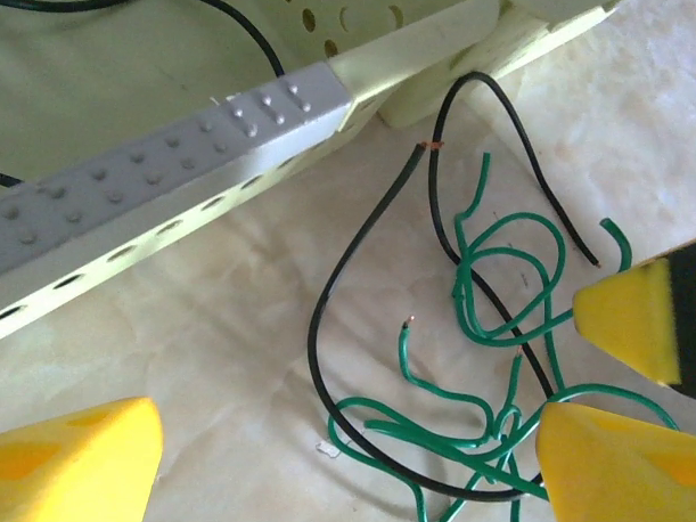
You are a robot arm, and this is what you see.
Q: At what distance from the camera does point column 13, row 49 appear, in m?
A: 0.147 m
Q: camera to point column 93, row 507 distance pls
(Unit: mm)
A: 71 mm
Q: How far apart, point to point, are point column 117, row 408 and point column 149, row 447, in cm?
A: 1.2 cm
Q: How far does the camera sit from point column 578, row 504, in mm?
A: 80 mm
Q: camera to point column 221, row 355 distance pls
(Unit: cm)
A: 14.8 cm
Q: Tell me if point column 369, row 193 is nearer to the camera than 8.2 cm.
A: nope
